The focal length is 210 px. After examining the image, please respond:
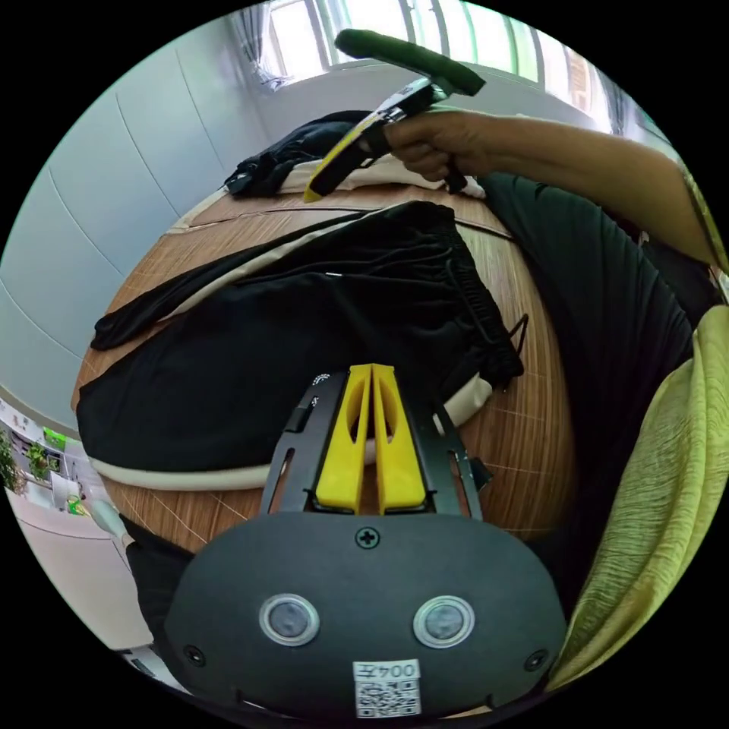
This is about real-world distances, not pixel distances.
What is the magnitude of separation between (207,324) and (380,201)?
42.9 centimetres

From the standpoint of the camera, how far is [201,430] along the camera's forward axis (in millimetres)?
216

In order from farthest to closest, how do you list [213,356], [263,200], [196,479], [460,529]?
[263,200], [213,356], [196,479], [460,529]

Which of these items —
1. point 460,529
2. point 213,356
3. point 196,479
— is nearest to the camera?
point 460,529

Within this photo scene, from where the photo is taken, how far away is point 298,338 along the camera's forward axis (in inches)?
9.76

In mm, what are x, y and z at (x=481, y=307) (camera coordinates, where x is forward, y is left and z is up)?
(225, -133, 74)

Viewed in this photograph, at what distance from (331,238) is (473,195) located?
414 mm

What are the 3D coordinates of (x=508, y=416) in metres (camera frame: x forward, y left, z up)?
(0.213, -0.162, -0.052)

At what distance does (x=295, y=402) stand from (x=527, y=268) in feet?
1.40

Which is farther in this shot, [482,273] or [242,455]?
[482,273]

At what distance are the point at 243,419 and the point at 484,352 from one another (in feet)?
0.92

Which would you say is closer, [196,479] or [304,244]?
[196,479]

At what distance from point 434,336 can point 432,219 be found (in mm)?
234

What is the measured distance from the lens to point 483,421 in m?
0.21

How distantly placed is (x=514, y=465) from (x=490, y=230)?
16.63 inches

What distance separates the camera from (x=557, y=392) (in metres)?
0.22

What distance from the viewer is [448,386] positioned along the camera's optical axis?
0.21 metres

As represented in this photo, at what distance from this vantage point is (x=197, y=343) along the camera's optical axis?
264mm

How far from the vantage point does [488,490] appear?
0.19 metres

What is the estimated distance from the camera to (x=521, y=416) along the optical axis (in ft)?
0.69

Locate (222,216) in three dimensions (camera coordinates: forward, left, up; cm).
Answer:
(48.0, 46.7, 49.7)

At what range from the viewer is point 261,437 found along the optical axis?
210 mm

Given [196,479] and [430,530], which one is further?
[196,479]
